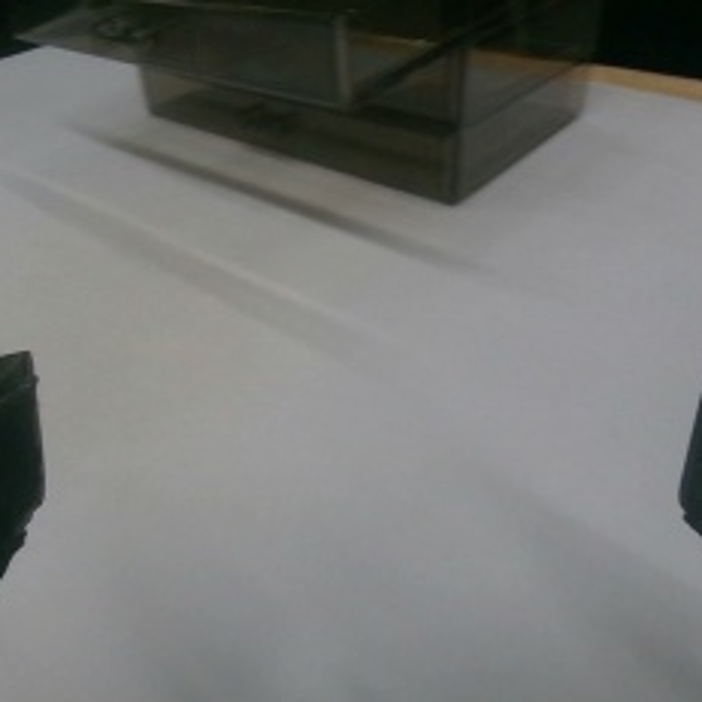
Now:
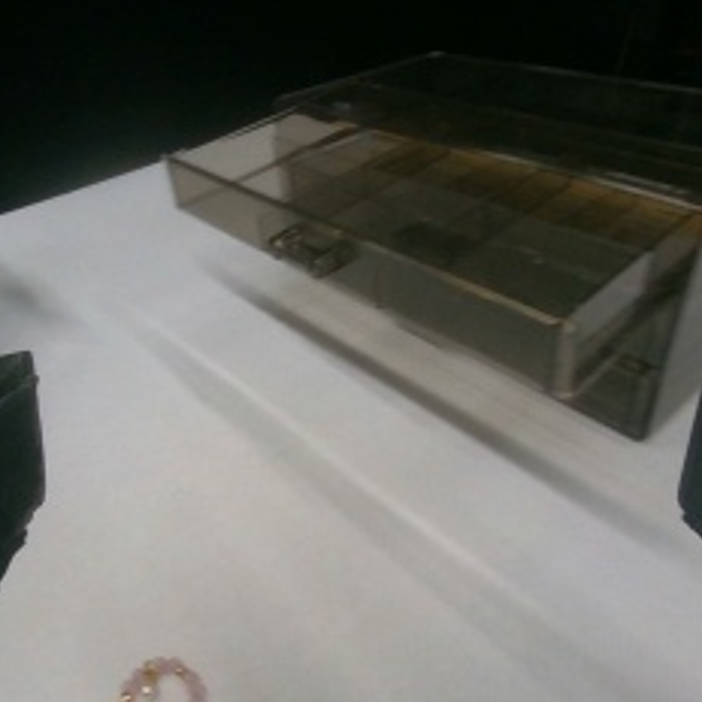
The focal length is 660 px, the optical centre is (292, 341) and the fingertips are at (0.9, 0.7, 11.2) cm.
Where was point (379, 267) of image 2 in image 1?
[189, 27]
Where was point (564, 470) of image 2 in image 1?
[386, 230]
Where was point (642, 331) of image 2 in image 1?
[431, 76]
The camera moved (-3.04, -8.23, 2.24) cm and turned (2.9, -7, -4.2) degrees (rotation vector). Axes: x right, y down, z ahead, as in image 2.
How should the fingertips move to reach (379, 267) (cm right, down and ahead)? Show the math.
Same point in image 1: (189, 27)
Lens distortion: small
With the camera's turn undone = (189, 27) rotated by (-2.9, 7, 4.2) degrees = (293, 66)
Parallax in y = 66 - 267 = -201 px
Pixels from centre = 66 - 341 = -275 px
Depth = (focal length · move down - pixels from centre · move ahead) / parallax = (660 · (-8.23) - (-275) · 2.24) / (-201) = (-5431.8 - (-616)) / (-201) = -4815.8 / (-201) = 24.0 cm
Right of the camera = (x - centre x) · depth / focal length = (379 - 292) · 24.0 / 660 = 3.2 cm
Down from the camera = (y - centre y) · depth / focal length = (267 - 341) · 24.0 / 660 = -2.7 cm
Offset = (right, down, depth) - fingertips = (3.2, -2.7, 24.0) - (0.9, 0.7, 11.2) = (2.3, -3.4, 12.8) cm
If I closed now, would that point be between the fingertips? no
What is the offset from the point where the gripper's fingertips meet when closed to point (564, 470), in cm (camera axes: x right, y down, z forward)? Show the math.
Same point in image 1: (386, 230)
Lens distortion: small
With the camera's turn undone = (386, 230) rotated by (-2.9, 7, 4.2) degrees = (476, 272)
Parallax in y = 272 - 470 = -198 px
Pixels from centre = 272 - 341 = -69 px
Depth = (focal length · move down - pixels from centre · move ahead) / parallax = (660 · (-8.23) - (-69) · 2.24) / (-198) = (-5431.8 - (-154.56)) / (-198) = -5277.24 / (-198) = 26.7 cm
Right of the camera = (x - centre x) · depth / focal length = (564 - 292) · 26.7 / 660 = 11.0 cm
Down from the camera = (y - centre y) · depth / focal length = (470 - 341) · 26.7 / 660 = 5.2 cm
Offset = (right, down, depth) - fingertips = (11.0, 5.2, 26.7) - (0.9, 0.7, 11.2) = (10.1, 4.5, 15.5) cm
If I closed now, would that point be between the fingertips? no
